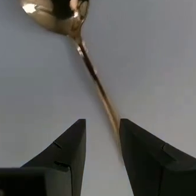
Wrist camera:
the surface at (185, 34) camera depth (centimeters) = 13.7
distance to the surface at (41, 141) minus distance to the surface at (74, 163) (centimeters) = 8.0
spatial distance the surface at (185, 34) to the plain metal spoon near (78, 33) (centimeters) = 7.6
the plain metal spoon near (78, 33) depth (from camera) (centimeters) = 12.1
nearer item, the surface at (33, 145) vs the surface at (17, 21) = surface at (17, 21)
